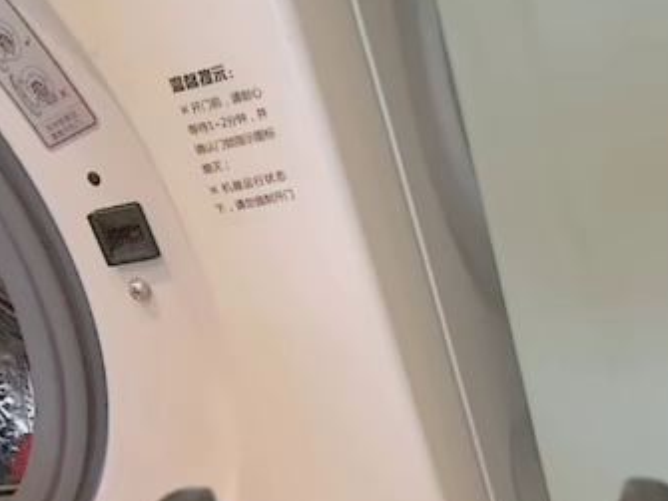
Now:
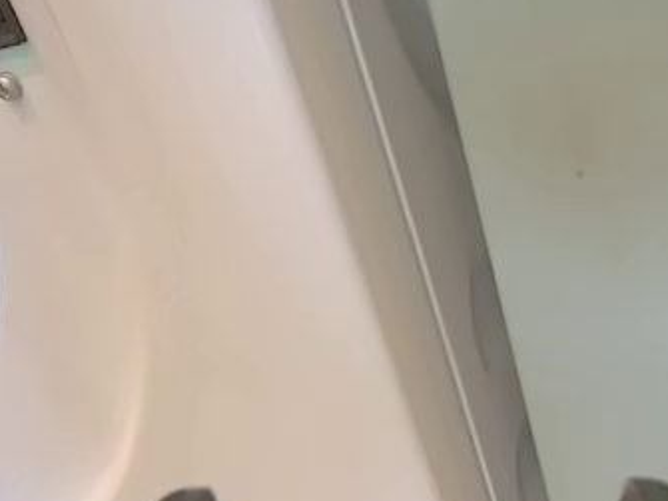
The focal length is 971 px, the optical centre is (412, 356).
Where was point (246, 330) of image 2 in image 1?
[324, 489]
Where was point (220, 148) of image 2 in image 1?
[315, 346]
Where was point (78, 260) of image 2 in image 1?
[181, 425]
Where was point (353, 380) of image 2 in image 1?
out of view
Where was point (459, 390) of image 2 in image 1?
out of view
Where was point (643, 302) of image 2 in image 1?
[661, 475]
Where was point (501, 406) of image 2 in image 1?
out of view
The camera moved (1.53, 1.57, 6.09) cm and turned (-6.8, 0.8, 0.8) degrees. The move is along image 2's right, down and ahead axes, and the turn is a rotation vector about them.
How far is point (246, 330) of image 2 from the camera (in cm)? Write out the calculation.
In image 1: (324, 489)
Lens distortion: small
Corrected for the turn = (324, 489) rotated by (6.8, -0.8, -0.8) degrees = (312, 374)
Disparity in x = 312 - 246 = 66 px
Pixels from centre = 312 - 412 = -100 px
Depth = (focal length · move right - pixels from centre · move ahead) / disparity = (971 · 1.53 - (-100) · 6.09) / 66 = (1485.63 - (-609)) / 66 = 2094.63 / 66 = 31.7 cm
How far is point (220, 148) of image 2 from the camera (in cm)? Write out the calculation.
In image 1: (315, 346)
Lens distortion: small
Corrected for the turn = (315, 346) rotated by (6.8, -0.8, -0.8) degrees = (299, 231)
Disparity in y = 231 - 148 = 83 px
Pixels from centre = 231 - 356 = -125 px
Depth = (focal length · move down - pixels from centre · move ahead) / disparity = (971 · 1.57 - (-125) · 6.09) / 83 = (1524.47 - (-761.25)) / 83 = 2285.72 / 83 = 27.5 cm
